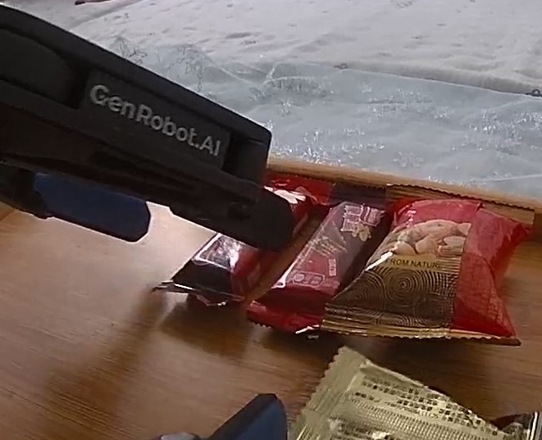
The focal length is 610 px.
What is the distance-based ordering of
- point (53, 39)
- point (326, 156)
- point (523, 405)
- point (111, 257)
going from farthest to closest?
1. point (326, 156)
2. point (111, 257)
3. point (523, 405)
4. point (53, 39)

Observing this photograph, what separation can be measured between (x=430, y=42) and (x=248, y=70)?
0.208m

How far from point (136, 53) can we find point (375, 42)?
0.817 ft

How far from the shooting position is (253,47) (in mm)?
597

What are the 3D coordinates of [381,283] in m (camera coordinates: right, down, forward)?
(0.036, 0.021, 0.197)

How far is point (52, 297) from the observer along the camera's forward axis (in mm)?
257

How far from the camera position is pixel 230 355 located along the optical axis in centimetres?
21.6

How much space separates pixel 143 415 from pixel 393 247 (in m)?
0.102

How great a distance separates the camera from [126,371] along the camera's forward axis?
0.213m

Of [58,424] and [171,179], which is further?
[58,424]

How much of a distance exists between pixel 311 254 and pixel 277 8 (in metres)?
0.603

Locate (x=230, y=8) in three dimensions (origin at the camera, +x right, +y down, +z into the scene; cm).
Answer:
(-6.4, -28.4, 79.7)

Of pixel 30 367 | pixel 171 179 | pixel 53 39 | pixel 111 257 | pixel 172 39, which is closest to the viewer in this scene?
pixel 53 39

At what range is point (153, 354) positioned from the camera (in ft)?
0.723

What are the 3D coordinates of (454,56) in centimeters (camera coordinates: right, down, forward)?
(16.4, -15.3, 53.3)

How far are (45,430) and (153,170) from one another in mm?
111

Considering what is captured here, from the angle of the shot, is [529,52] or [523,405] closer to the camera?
[523,405]

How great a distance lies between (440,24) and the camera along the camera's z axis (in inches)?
25.73

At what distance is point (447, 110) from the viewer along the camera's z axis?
1.313 ft

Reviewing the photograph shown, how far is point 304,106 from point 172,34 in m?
0.335

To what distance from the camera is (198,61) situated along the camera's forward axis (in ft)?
1.530

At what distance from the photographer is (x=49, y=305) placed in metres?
0.253

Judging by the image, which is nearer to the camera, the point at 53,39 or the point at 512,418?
the point at 53,39
